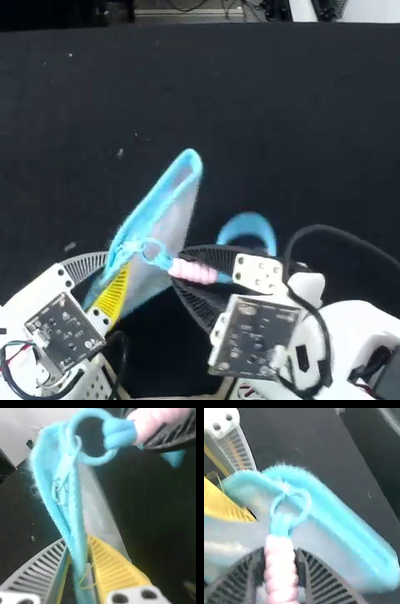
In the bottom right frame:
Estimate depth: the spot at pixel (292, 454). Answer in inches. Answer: About 20 in.
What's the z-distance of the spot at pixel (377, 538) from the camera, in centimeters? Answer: Approximately 49 cm.
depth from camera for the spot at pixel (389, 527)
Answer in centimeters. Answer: It's roughly 53 cm from the lens.
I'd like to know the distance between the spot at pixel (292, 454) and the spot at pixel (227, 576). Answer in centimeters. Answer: I'd say 42 cm.
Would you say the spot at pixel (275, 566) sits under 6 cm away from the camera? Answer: No
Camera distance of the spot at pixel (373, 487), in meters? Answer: It's roughly 0.57 m from the lens.
